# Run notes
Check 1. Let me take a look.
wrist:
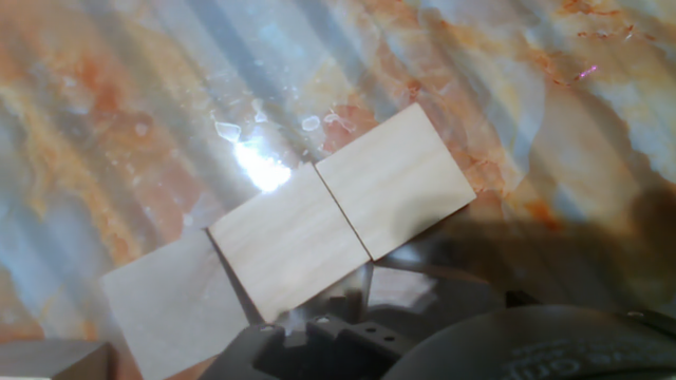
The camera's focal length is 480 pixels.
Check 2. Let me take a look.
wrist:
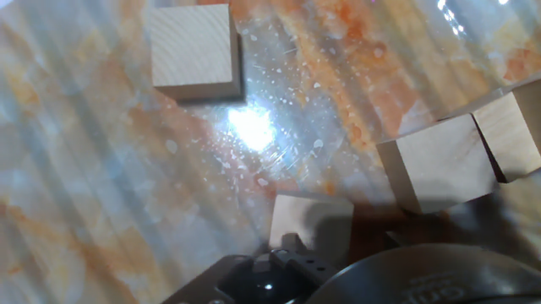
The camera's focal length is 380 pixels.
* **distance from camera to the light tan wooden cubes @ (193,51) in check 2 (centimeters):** 23
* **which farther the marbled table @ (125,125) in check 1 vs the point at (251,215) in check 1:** marbled table @ (125,125) in check 1
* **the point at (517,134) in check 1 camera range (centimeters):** 25
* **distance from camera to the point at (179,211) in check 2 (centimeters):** 28
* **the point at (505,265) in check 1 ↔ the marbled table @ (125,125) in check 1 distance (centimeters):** 21
